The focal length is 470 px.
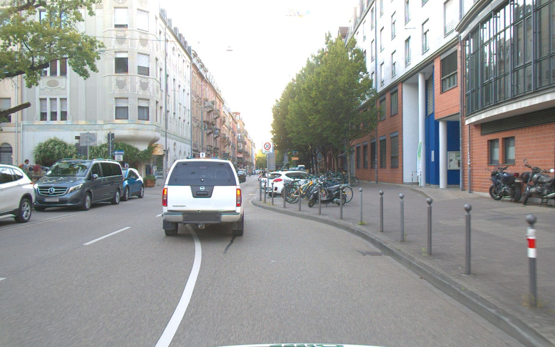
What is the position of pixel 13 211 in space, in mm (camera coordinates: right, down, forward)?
(-7302, 1050, 12676)

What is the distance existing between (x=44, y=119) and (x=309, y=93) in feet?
75.9

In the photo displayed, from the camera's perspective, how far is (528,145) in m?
16.8

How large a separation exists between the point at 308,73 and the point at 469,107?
21.5 meters

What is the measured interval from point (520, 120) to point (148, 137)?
3034cm

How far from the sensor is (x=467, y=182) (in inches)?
871

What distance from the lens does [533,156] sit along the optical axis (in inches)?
650

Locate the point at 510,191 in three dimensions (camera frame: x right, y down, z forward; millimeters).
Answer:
(8094, 709, 16507)

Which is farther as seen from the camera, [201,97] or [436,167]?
[201,97]

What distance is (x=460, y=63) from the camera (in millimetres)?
22401

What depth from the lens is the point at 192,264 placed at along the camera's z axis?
304 inches

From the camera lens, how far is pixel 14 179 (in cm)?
1280

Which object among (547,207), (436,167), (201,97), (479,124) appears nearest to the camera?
(547,207)

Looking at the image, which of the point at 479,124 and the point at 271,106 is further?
the point at 271,106

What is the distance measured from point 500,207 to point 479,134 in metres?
6.83

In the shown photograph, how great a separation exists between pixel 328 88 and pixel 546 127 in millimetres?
17692

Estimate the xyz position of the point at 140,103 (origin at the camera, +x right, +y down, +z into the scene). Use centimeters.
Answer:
(-1204, -543, 3957)

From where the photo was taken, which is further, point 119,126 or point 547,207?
point 119,126

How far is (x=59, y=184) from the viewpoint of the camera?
16.7 metres

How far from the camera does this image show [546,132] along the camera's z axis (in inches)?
620

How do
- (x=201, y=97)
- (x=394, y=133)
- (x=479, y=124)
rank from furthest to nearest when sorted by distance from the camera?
(x=201, y=97) > (x=394, y=133) > (x=479, y=124)

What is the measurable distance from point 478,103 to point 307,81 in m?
18.0

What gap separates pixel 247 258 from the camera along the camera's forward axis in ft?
27.0
